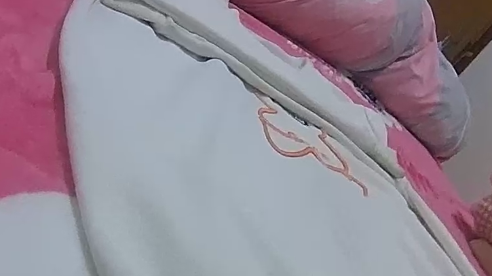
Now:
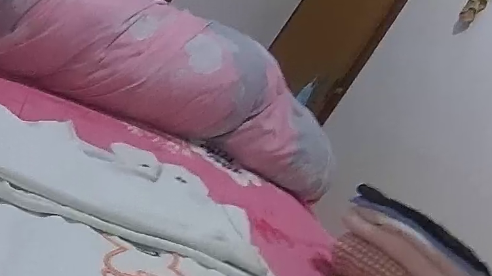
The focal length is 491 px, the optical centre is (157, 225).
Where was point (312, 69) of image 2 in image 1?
[445, 27]
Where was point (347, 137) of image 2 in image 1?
[479, 102]
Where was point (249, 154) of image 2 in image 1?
[395, 96]
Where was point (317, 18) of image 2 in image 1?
out of view
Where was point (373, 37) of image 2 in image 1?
out of view
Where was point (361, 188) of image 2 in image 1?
out of view
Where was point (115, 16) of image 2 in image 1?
out of view
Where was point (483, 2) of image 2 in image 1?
out of view
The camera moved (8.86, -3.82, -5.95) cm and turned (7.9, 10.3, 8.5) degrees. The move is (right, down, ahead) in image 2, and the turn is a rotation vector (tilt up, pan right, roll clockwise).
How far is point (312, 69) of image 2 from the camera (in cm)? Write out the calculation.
Match in image 1: (445, 27)
Lens distortion: too large to triangulate
Depth by eye ≈ 254.6 cm
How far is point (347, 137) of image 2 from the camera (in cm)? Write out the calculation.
Match in image 1: (479, 102)
Lens distortion: too large to triangulate
Depth by eye ≈ 222.5 cm
